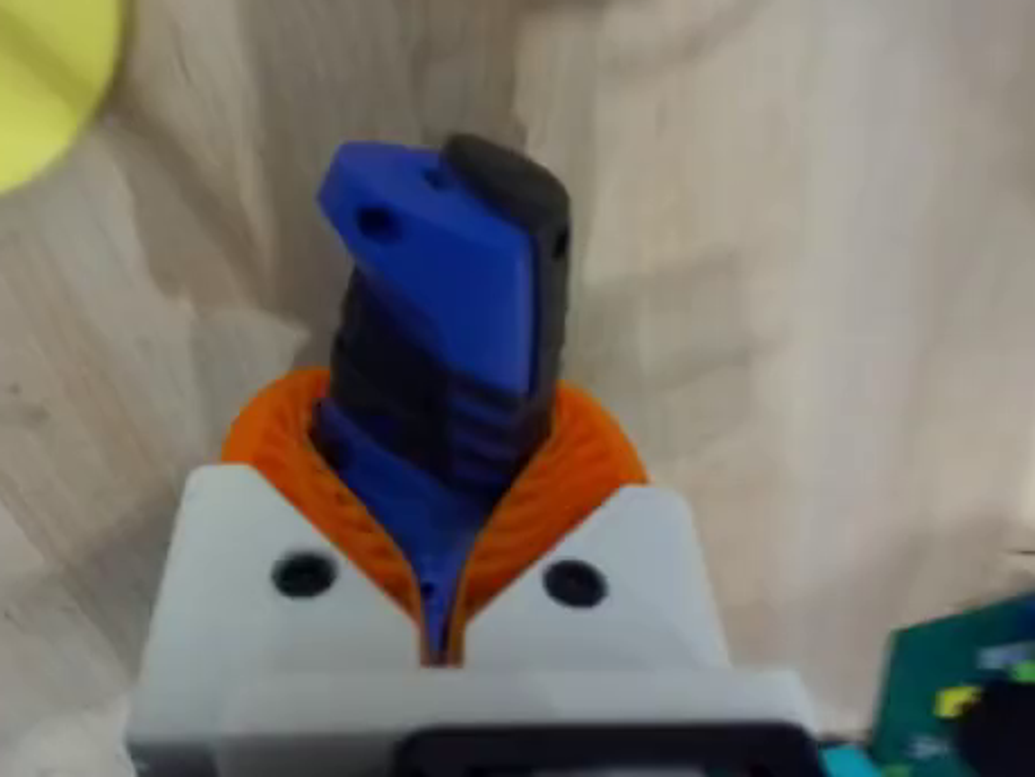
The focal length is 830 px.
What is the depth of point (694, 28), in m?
0.194
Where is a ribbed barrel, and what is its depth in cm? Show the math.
Position in the image: (437, 258)
Opposite edges: (324, 395), (555, 402)
Size in pixels = sqrt((555 - 324)^2 + (402 - 395)^2) = 231 px
Physical size: about 4.7 cm
Distance = focal length * physical size / size in pixels = 830 * 4.7 / 231 = 16.9 cm
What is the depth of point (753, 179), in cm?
21.9
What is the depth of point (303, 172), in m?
0.196
